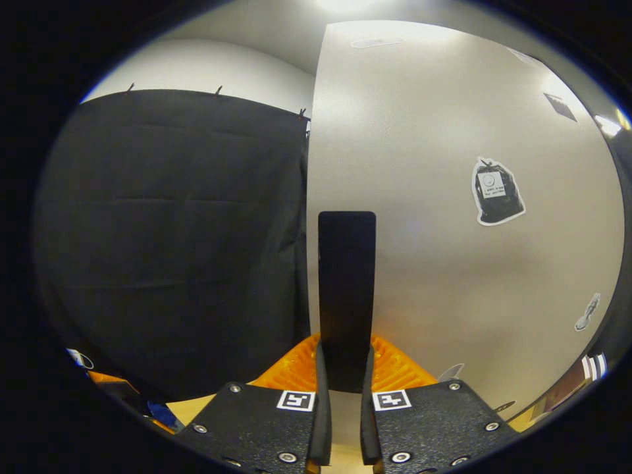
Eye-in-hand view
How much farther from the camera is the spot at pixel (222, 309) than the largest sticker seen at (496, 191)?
57.3 cm

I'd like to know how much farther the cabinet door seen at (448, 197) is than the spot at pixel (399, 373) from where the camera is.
4.0 cm

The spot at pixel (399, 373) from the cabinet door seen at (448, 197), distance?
12.3 cm

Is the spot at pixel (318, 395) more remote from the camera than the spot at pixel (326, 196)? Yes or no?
No

